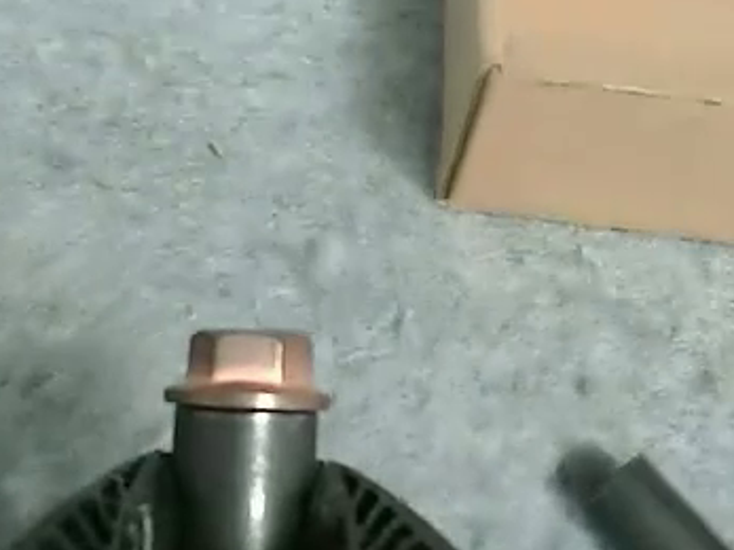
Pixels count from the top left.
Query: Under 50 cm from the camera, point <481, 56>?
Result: Yes
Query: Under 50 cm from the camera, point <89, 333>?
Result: Yes
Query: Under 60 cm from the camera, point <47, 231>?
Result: Yes
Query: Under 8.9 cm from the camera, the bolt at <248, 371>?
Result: No
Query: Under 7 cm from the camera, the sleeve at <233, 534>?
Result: No
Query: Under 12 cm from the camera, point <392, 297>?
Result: No
